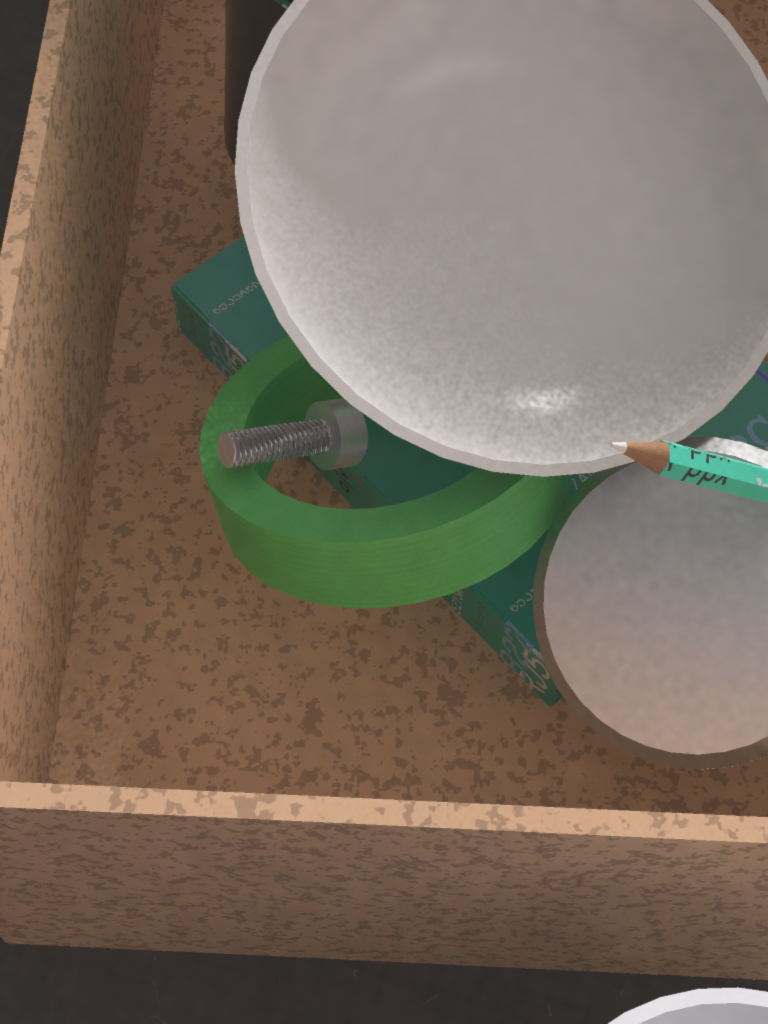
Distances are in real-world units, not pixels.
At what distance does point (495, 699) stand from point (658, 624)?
0.075 m

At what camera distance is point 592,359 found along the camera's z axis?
445 millimetres

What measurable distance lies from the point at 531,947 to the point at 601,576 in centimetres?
9.8

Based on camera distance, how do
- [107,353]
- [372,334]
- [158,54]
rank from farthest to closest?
[158,54], [107,353], [372,334]

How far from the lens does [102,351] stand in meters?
0.519

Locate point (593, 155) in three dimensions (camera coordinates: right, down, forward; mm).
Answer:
(58, -99, 457)

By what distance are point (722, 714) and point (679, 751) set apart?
0.014m

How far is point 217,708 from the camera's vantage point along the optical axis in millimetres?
478

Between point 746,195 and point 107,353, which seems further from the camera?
point 107,353

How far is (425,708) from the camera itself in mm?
478

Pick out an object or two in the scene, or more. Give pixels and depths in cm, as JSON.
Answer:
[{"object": "bolt", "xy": [315, 437], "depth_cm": 44.8}]

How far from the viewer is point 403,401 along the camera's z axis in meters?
0.419

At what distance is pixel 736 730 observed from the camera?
1.350 feet

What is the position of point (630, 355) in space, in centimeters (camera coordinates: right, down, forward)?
(6.6, -4.2, 44.4)

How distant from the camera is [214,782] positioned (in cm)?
46.7

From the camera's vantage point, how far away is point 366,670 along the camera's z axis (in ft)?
1.587

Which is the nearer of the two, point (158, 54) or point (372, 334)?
point (372, 334)

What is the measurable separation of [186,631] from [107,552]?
37 mm
